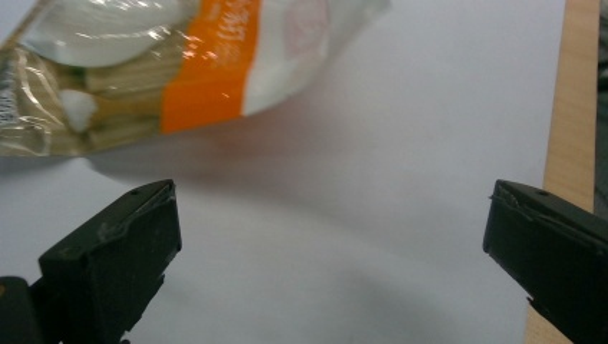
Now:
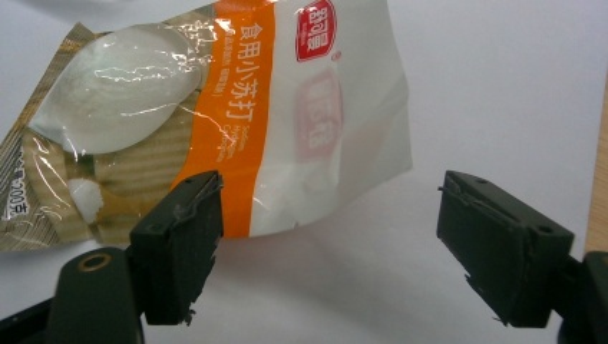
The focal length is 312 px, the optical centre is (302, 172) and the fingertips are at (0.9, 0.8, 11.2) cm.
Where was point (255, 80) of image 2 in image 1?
[245, 10]
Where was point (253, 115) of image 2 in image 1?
[244, 36]
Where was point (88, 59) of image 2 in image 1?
out of view
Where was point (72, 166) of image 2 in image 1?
[64, 78]
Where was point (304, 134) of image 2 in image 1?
[293, 39]
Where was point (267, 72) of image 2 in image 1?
[257, 3]
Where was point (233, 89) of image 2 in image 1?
[223, 17]
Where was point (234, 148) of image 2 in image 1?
[226, 61]
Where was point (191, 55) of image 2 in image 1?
out of view
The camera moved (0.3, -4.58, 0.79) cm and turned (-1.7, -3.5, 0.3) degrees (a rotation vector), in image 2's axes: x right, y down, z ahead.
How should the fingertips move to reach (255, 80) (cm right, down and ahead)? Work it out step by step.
Same point in image 1: (245, 10)
Lens distortion: small
With the camera's turn undone = (245, 10) rotated by (1.7, 3.5, -0.3) degrees = (263, 0)
Shift in y = 0 - 80 = -80 px
Pixels from centre = 0 - 172 = -172 px
Depth = (focal length * move down - pixels from centre * move ahead) / shift = (312 * (-4.58) - (-172) * 0.79) / (-80) = (-1428.96 - (-135.88)) / (-80) = -1293.08 / (-80) = 16.2 cm
Right of the camera = (x - centre x) * depth / focal length = (255 - 302) * 16.2 / 312 = -2.4 cm
Down from the camera = (y - centre y) * depth / focal length = (80 - 172) * 16.2 / 312 = -4.8 cm
From the fingertips = (right, down, depth) - fingertips = (-2.4, -4.8, 16.2) - (0.9, 0.8, 11.2) = (-3.3, -5.6, 5.0) cm
If I closed now, would that point be between the fingertips? no
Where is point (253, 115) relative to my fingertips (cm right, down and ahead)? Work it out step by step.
Same point in image 1: (244, 36)
Lens distortion: small
With the camera's turn undone = (244, 36) rotated by (1.7, 3.5, -0.3) degrees = (262, 26)
Shift in y = 26 - 115 = -89 px
Pixels from centre = 26 - 172 = -146 px
Depth = (focal length * move down - pixels from centre * move ahead) / shift = (312 * (-4.58) - (-146) * 0.79) / (-89) = (-1428.96 - (-115.34)) / (-89) = -1313.62 / (-89) = 14.8 cm
Right of the camera = (x - centre x) * depth / focal length = (253 - 302) * 14.8 / 312 = -2.3 cm
Down from the camera = (y - centre y) * depth / focal length = (115 - 172) * 14.8 / 312 = -2.7 cm
From the fingertips = (right, down, depth) - fingertips = (-2.3, -2.7, 14.8) - (0.9, 0.8, 11.2) = (-3.2, -3.5, 3.6) cm
If I closed now, would that point be between the fingertips? no
